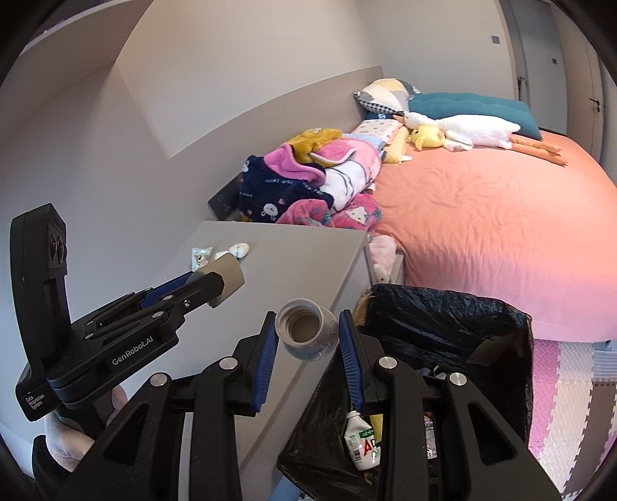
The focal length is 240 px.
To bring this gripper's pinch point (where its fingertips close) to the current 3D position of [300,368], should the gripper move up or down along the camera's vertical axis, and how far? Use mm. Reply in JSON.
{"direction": "down", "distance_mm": 98}

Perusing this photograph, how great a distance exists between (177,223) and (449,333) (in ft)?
2.348

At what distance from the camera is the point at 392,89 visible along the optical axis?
1.348 m

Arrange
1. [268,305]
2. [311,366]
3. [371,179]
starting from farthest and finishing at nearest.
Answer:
[371,179] → [268,305] → [311,366]

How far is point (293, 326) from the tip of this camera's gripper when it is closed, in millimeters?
17

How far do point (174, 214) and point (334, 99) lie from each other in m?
1.151

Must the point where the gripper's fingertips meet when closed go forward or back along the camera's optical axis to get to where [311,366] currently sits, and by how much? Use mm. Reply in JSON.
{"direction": "forward", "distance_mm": 170}

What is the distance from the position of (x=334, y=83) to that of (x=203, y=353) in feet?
4.959

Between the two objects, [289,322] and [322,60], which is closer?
[289,322]

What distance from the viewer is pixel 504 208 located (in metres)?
0.660

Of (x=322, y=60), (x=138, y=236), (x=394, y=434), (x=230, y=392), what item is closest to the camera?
(x=394, y=434)

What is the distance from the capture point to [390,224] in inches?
30.97

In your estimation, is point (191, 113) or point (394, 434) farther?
point (191, 113)

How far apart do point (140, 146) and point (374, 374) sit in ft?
2.200

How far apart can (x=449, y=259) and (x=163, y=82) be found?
1025mm

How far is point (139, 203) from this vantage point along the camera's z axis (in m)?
0.474

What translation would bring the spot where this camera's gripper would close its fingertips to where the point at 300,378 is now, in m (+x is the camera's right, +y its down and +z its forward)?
(-0.013, 0.117, 0.148)

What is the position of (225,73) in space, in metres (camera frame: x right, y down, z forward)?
(-0.288, -0.635, 0.577)

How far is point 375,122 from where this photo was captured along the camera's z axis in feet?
4.441

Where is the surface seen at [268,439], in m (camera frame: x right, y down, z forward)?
(-0.052, 0.227, 0.231)

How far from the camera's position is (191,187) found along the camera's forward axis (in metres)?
0.600

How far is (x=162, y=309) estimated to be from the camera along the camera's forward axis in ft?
0.381

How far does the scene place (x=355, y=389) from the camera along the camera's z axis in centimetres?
7.1

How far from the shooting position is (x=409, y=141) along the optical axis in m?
1.217

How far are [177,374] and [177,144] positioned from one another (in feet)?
1.894

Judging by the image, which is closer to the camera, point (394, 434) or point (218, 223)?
point (394, 434)

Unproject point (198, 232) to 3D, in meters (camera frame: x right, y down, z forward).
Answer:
(-0.315, -0.077, 0.615)
